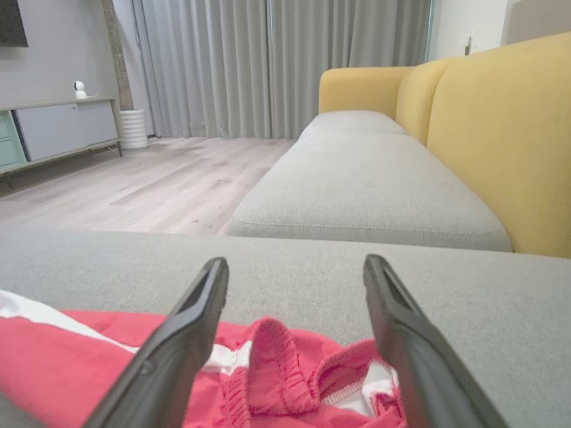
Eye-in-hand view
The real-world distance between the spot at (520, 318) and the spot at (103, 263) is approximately forty-six centimetres.
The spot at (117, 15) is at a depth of three hundred forty-three centimetres.
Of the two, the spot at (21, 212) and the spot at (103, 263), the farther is the spot at (21, 212).
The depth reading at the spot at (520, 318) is twenty-nine centimetres.
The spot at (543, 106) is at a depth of fifty-eight centimetres.
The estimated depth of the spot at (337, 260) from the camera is forty centimetres.
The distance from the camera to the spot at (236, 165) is two hundred sixty-five centimetres.
